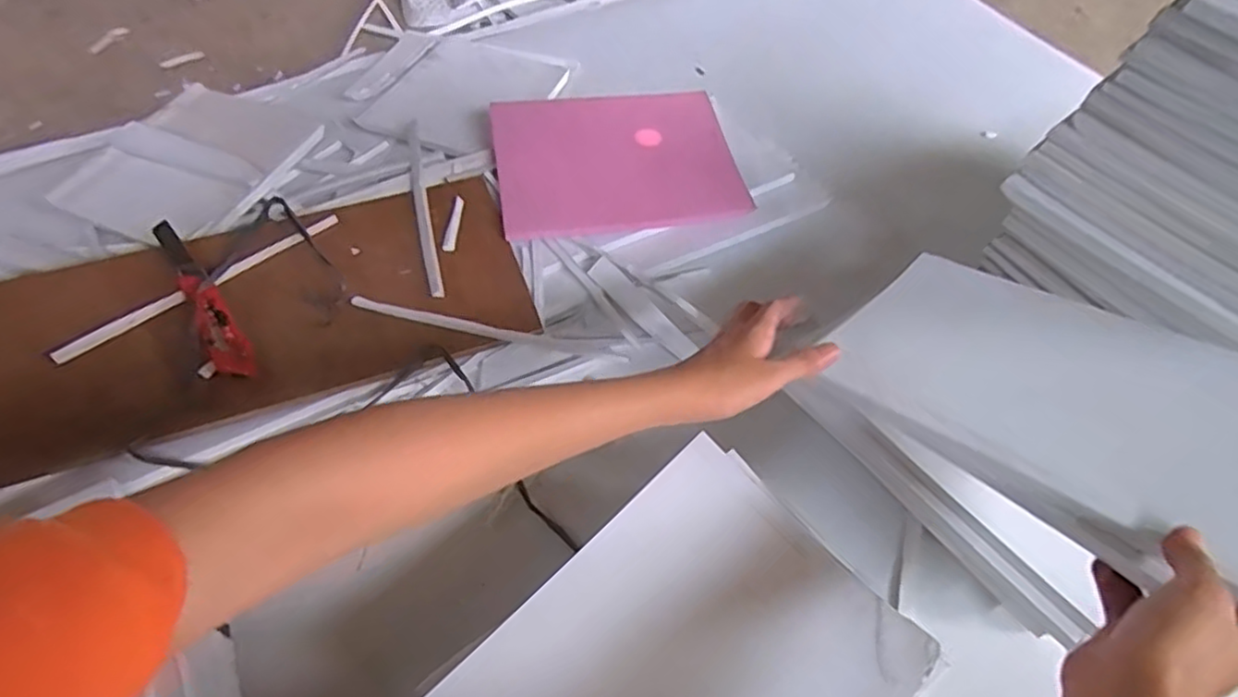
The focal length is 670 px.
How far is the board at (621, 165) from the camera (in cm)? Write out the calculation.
Opposite edges: (497, 177), (735, 160)
Physical size across the line of sight ≈ 27.4 cm
Size in the image = √((735 − 497)² + (177 − 160)²) = 239 px
Distance = focal length × physical size / size in the image = 670 × 27.4 / 239 = 76.8 cm
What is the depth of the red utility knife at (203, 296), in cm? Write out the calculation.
Opposite edges: (166, 220), (224, 374)
Physical size across the line of sight ≈ 15.6 cm
Size in the image = √((224 − 166)² + (374 − 220)²) = 165 px
Distance = focal length × physical size / size in the image = 670 × 15.6 / 165 = 63.3 cm
